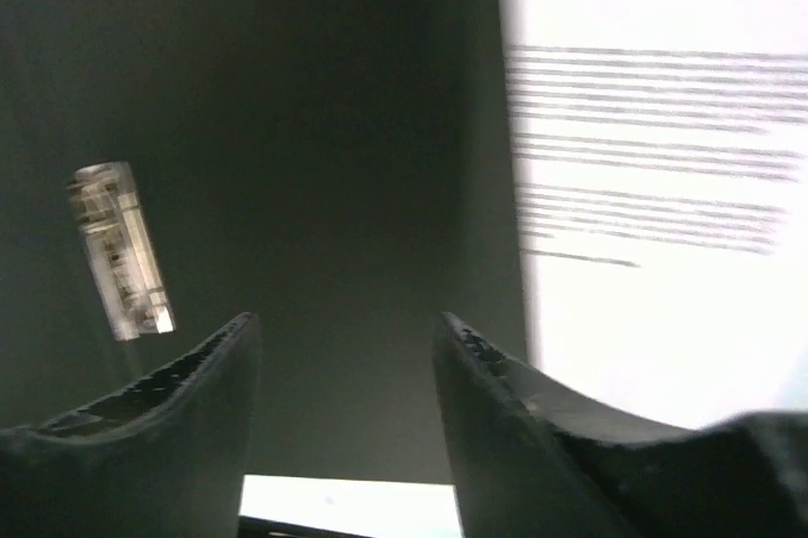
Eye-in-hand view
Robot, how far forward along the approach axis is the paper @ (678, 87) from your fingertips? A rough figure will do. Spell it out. ninety-six millimetres
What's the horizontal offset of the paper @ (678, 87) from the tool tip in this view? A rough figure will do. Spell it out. right one hundred twenty-eight millimetres
